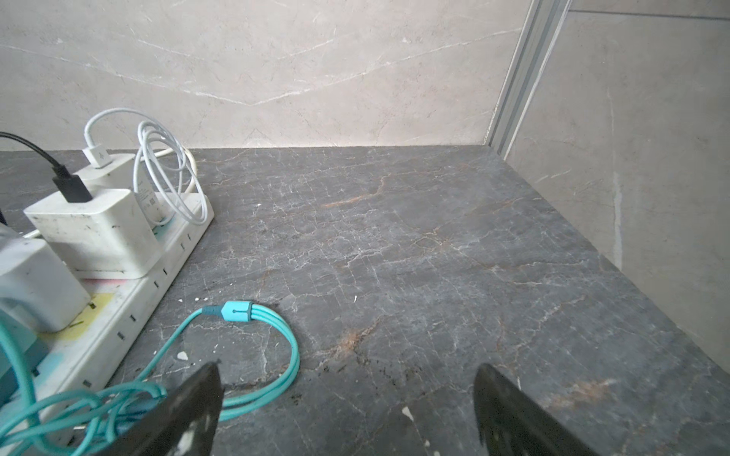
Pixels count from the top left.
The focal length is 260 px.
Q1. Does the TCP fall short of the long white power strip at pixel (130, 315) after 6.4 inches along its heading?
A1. No

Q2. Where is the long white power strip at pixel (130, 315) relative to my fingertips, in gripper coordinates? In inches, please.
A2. left 6.3, down 1.9, forward 3.0

